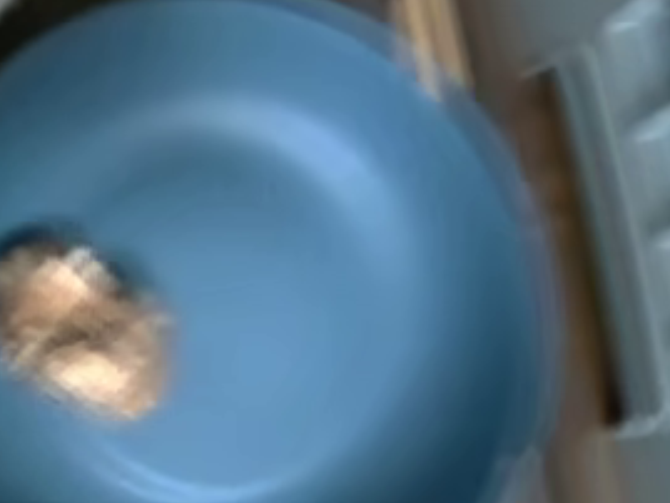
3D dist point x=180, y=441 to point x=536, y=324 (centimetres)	12.7
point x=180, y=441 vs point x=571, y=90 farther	point x=571, y=90
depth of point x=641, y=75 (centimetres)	29.8
